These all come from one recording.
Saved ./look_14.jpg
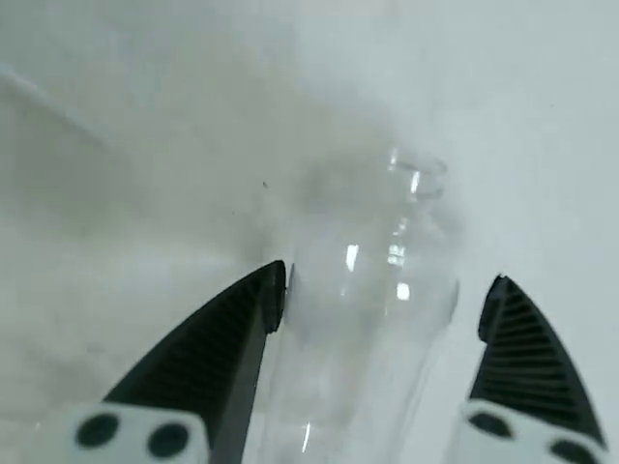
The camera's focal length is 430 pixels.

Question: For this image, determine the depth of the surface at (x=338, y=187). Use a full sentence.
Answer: From the viewpoint of this photo, the surface at (x=338, y=187) is 12.9 cm away.

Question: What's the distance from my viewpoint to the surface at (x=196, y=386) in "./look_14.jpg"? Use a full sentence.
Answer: Seen from the camera, the surface at (x=196, y=386) in "./look_14.jpg" lies at a depth of 8.7 cm.

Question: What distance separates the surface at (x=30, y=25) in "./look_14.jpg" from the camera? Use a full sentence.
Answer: In camera coordinates, the surface at (x=30, y=25) in "./look_14.jpg" has a depth of 11.2 cm.

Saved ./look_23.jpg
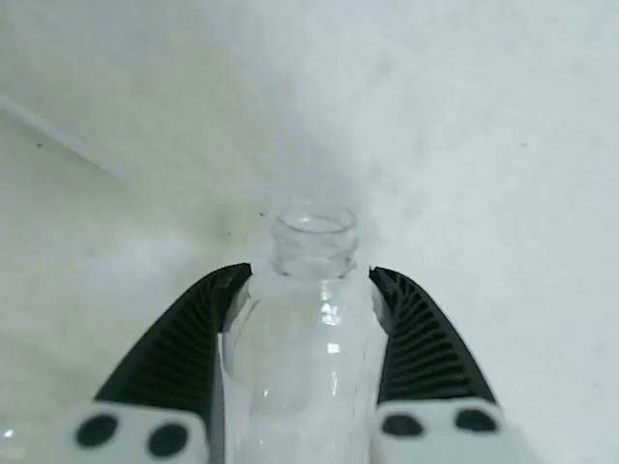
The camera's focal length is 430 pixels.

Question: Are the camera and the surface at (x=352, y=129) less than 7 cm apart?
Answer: No.

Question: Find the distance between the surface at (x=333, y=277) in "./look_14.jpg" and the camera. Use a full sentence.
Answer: The range from the camera to the surface at (x=333, y=277) in "./look_14.jpg" is 13.7 cm.

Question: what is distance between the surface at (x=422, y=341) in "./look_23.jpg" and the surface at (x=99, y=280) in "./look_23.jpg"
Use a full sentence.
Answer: The estimated distance from the surface at (x=99, y=280) in "./look_23.jpg" to the surface at (x=422, y=341) in "./look_23.jpg" is 10.4 cm.

